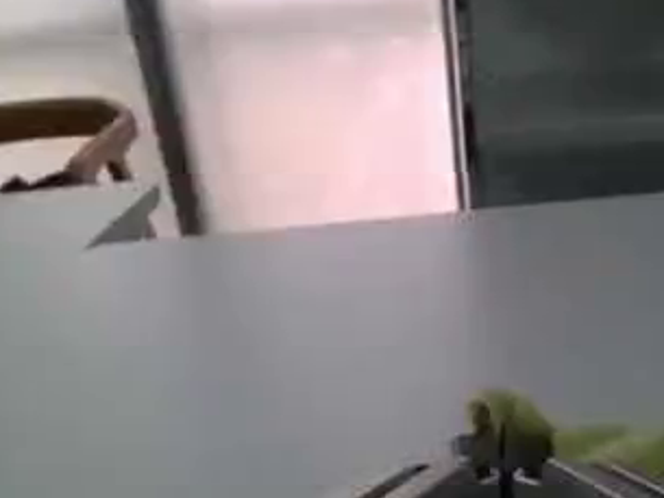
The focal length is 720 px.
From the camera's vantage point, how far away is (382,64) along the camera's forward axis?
1666 mm

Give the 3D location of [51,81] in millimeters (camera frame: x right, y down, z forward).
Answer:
(-648, -394, 1838)

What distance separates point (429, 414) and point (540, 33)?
1.21 metres

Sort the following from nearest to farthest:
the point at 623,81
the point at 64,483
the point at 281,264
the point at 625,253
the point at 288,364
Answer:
the point at 64,483
the point at 288,364
the point at 625,253
the point at 281,264
the point at 623,81

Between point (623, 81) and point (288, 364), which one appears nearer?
point (288, 364)

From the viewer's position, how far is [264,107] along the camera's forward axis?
5.771 ft

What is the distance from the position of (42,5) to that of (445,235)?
1.51 meters

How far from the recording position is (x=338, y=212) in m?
1.82

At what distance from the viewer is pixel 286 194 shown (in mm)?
1830

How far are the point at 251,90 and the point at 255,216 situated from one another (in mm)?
313

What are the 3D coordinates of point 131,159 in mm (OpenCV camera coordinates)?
(-477, -217, 1873)

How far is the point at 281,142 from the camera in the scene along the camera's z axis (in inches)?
70.19

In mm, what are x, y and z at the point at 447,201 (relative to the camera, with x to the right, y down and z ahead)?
(288, -118, 1755)

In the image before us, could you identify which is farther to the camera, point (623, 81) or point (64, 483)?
point (623, 81)

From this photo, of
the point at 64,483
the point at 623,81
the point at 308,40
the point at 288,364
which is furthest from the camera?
the point at 308,40

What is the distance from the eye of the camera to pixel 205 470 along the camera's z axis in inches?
13.56

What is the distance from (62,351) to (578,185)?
1.21 meters

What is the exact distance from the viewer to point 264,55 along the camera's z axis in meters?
1.71

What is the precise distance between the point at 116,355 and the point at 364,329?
153mm

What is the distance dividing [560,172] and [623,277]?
105.5 cm

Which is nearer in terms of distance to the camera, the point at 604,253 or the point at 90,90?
the point at 604,253

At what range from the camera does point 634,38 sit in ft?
4.47

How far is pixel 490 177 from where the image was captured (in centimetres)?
147.5
